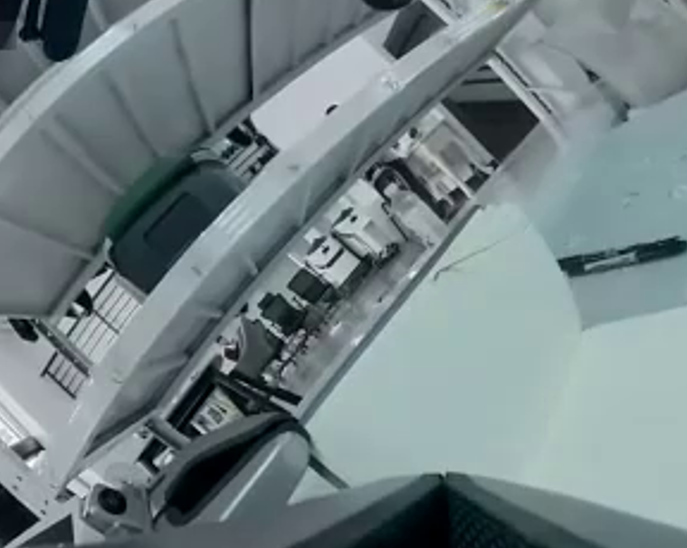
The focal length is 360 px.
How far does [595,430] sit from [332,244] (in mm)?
6000

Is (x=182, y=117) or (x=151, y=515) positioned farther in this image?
(x=182, y=117)

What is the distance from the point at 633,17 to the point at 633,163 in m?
0.840

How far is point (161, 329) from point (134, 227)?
0.253 m

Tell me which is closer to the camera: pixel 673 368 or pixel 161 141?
pixel 673 368

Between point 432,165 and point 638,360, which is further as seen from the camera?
point 432,165

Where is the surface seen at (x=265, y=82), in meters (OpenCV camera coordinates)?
(-0.284, -0.645, 1.194)

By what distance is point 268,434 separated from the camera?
7.57 inches

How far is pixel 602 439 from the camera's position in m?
0.166

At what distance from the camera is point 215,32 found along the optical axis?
813 mm

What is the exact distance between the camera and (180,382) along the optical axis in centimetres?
107.6

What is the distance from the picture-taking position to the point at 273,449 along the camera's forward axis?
7.13 inches

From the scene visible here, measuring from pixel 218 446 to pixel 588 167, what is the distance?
0.614 metres

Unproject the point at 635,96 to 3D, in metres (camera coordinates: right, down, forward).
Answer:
(0.704, -0.480, 0.669)

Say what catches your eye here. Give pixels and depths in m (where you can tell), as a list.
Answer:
- raised cover (449,334)
- cream page (673,391): 0.141 m

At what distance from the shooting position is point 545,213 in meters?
0.490

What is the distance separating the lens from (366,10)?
4.193 ft

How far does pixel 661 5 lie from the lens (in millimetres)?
690
